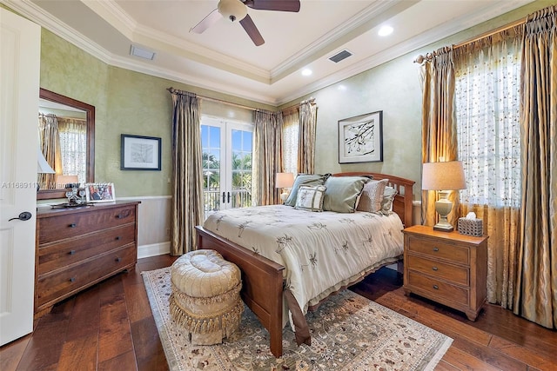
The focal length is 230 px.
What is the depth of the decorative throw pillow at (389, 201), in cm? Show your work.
Opposite edges: (392, 186), (384, 214)
Real size ≈ 35.1 cm
Size in pixels = √((392 − 384)² + (214 − 186)²) = 29 px
Depth = focal length × real size ÷ size in pixels = 230 × 35.1 ÷ 29 = 278.4 cm
